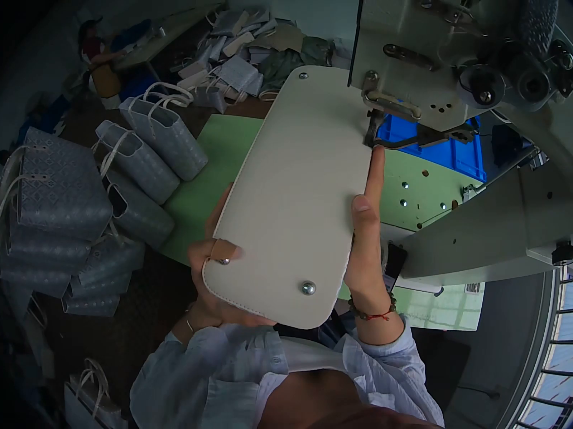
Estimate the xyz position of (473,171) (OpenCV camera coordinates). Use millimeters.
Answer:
(776, -182, 664)

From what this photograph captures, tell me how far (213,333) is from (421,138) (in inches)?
13.95

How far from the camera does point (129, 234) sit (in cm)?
56.3

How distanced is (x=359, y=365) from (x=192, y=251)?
252 millimetres

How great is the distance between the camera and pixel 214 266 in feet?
0.62

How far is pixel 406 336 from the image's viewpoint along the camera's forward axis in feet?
0.90

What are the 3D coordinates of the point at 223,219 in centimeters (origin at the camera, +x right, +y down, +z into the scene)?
(-5.9, 0.5, 20.2)

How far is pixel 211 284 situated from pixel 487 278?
2.786ft

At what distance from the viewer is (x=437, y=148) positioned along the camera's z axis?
27.80 inches

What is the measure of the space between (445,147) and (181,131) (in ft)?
3.16

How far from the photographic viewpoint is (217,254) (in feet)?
0.60

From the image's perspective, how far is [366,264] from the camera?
179mm

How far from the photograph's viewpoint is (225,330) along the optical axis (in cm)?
30.2

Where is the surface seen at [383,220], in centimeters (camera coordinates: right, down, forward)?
(30.1, 1.9, 64.4)

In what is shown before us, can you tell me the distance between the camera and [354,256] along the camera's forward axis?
179mm

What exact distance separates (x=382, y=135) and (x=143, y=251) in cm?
74.7

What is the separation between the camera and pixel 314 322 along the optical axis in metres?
0.16
